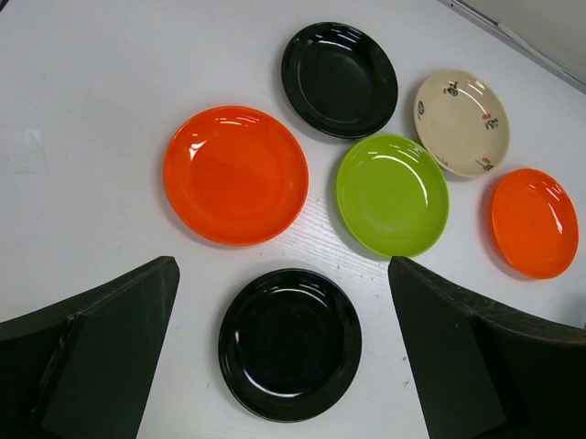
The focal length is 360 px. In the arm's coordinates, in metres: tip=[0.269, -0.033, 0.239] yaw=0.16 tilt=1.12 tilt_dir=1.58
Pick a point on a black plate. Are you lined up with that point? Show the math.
Black plate: at (289, 347)
Going straight down, the gripper lands at: (227, 285)
Gap right in the picture ≈ 0.064 m
Gap up in the picture ≈ -0.063 m
Picture right, in the arm's axes = (cos(yaw), sin(yaw)) = (cos(0.16), sin(0.16)) = (0.987, 0.159)
Picture up, in the arm's axes = (-sin(yaw), cos(yaw)) = (-0.159, 0.987)
Move = gap right × picture right + gap up × picture up = 0.064 × (0.987, 0.159) + (-0.063) × (-0.159, 0.987) = (0.073, -0.052) m
Target = tip + move = (0.269, -0.033) + (0.073, -0.052) = (0.342, -0.085) m
Length of the move = √(0.073² + (-0.052)²) = 0.090 m
Lined up (within 0.02 m)? 0.090 ≥ 0.02, so no
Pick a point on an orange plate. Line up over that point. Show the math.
Orange plate: at (236, 176)
Going straight down, the gripper lands at: (227, 285)
Gap right in the picture ≈ 0.005 m
Gap up in the picture ≈ 0.115 m
Picture right, in the arm's axes = (cos(yaw), sin(yaw)) = (cos(0.16), sin(0.16)) = (0.987, 0.159)
Picture up, in the arm's axes = (-sin(yaw), cos(yaw)) = (-0.159, 0.987)
Move = gap right × picture right + gap up × picture up = 0.005 × (0.987, 0.159) + 0.115 × (-0.159, 0.987) = (-0.013, 0.114) m
Target = tip + move = (0.269, -0.033) + (-0.013, 0.114) = (0.256, 0.081) m
Length of the move = √((-0.013)² + 0.114²) = 0.115 m
Lined up already (within 0.02 m)? 0.115 ≥ 0.02, so no
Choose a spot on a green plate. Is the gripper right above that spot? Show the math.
Green plate: at (394, 198)
Going straight down, the gripper lands at: (227, 285)
Gap right in the picture ≈ 0.195 m
Gap up in the picture ≈ 0.103 m
Picture right, in the arm's axes = (cos(yaw), sin(yaw)) = (cos(0.16), sin(0.16)) = (0.987, 0.159)
Picture up, in the arm's axes = (-sin(yaw), cos(yaw)) = (-0.159, 0.987)
Move = gap right × picture right + gap up × picture up = 0.195 × (0.987, 0.159) + 0.103 × (-0.159, 0.987) = (0.176, 0.133) m
Target = tip + move = (0.269, -0.033) + (0.176, 0.133) = (0.445, 0.100) m
Length of the move = √(0.176² + 0.133²) = 0.221 m
Lined up (within 0.02 m)? 0.221 ≥ 0.02, so no
